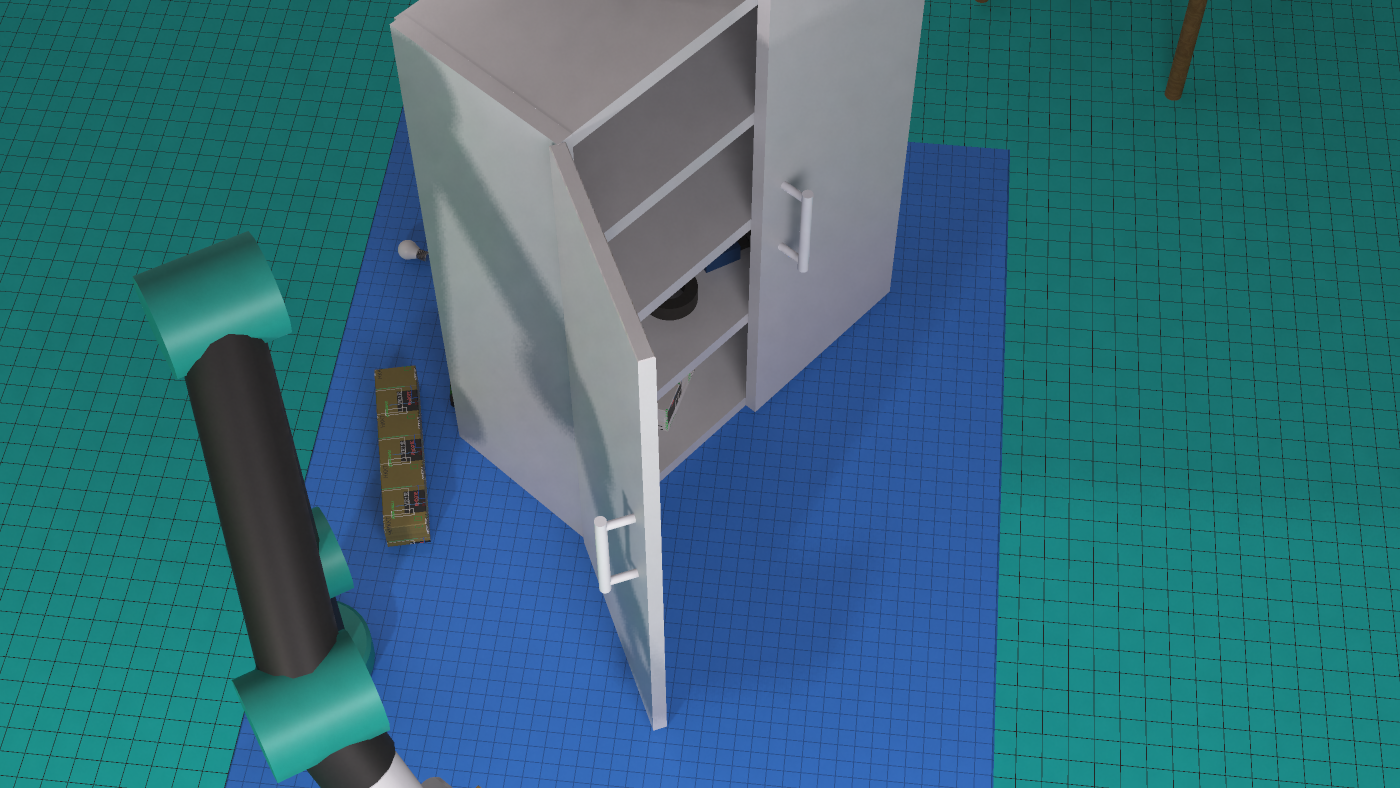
1. Calculate the distance from the point at <982, 468> to the box at <401, 456>. (in m)
0.61m
2. Calculate the distance from the bulb at <412, 251> to the point at <808, 301>. (in m)
0.48m
3. Calculate the distance from the point at <103, 590> to the point at <407, 475>. (in m)
0.93m
4. Calculate the distance from the point at <683, 90> to the point at <1022, 302>. (in m)
1.41m
5. How far does the camera sit from the bulb at <412, 251>? (in m)
2.33m
6. From the camera's point of view, is the point at <103, 590> or the box at <401, 456> farther away?
the point at <103, 590>
7. the depth at the point at <1022, 302>? (in m)
3.17m
8. Which has more distance from the camera: the point at <808, 301> or the point at <683, 90>?
the point at <808, 301>
